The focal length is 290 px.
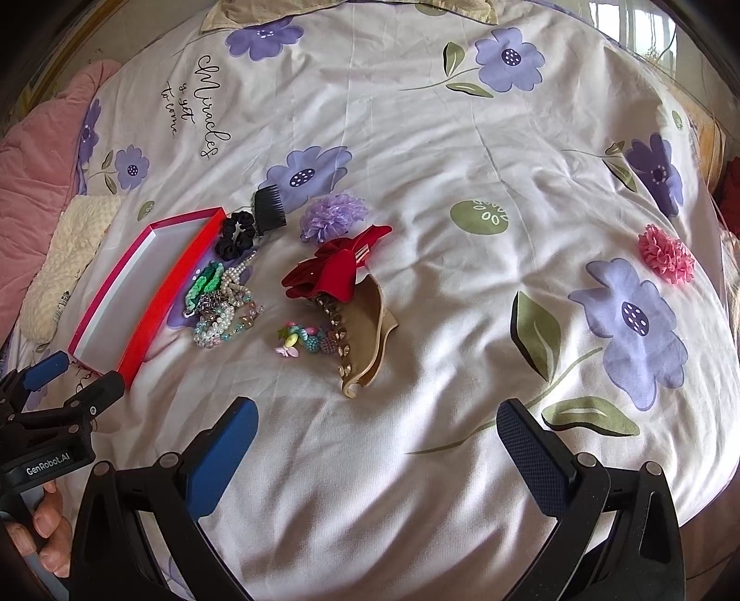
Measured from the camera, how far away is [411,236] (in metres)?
0.29

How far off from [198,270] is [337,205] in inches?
8.08

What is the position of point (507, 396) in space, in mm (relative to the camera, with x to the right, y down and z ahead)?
(87, 53, 169)

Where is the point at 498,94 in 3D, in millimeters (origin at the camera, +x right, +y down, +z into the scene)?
(245, -446, 399)

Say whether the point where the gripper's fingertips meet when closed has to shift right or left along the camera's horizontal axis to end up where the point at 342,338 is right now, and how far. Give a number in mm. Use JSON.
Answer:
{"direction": "left", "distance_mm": 25}

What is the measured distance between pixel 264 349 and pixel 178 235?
13.09 inches

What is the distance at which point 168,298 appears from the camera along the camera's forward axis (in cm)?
27.8

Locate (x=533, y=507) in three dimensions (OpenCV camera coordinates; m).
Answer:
(0.091, 0.111, 0.118)

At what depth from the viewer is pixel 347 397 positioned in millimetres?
190

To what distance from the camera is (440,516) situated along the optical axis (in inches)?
5.05

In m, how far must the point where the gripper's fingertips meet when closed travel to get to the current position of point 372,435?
0.05

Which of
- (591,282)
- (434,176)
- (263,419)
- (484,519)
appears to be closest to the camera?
(484,519)

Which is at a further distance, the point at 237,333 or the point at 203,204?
the point at 203,204

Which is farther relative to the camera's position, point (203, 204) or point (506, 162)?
point (203, 204)

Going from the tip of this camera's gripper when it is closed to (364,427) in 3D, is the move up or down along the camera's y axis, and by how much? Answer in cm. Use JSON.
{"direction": "down", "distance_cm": 3.4}

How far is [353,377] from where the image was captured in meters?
0.18

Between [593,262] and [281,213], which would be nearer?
[593,262]

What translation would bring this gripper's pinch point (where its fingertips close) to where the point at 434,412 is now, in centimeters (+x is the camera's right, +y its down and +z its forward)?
(3.7, 2.6, 4.7)

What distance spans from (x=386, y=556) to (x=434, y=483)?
5.4 centimetres

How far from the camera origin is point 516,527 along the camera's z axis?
113 mm

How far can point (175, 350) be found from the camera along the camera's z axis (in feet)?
0.83

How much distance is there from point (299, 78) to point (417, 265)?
462 mm

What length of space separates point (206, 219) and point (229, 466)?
0.43 m

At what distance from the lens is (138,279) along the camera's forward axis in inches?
13.42

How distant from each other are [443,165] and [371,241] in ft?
0.67

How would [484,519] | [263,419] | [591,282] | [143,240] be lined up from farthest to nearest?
1. [143,240]
2. [591,282]
3. [263,419]
4. [484,519]

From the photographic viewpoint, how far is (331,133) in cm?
43.7
